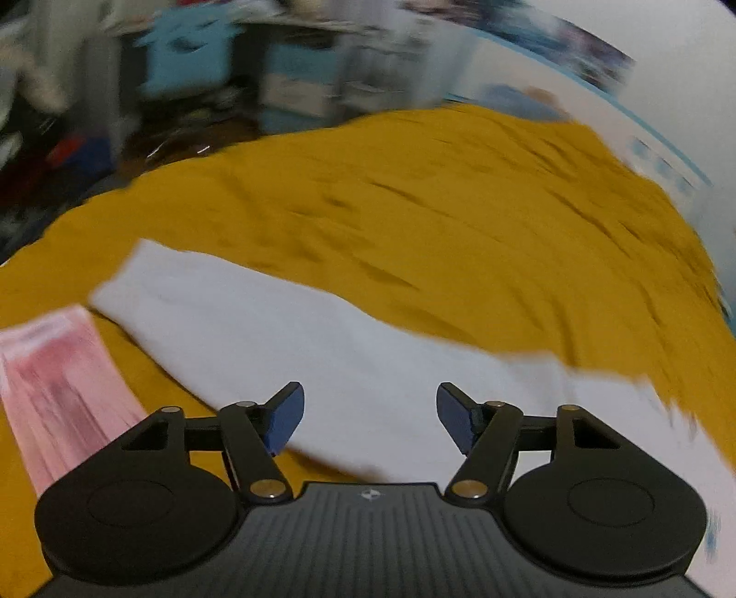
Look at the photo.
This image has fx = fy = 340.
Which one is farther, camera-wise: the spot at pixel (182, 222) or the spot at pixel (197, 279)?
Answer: the spot at pixel (182, 222)
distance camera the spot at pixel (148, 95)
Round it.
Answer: 116 cm
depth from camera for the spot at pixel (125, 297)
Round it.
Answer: 23 cm
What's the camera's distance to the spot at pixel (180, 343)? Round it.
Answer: 23 cm
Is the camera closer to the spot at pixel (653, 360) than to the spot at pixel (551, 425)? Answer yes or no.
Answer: no
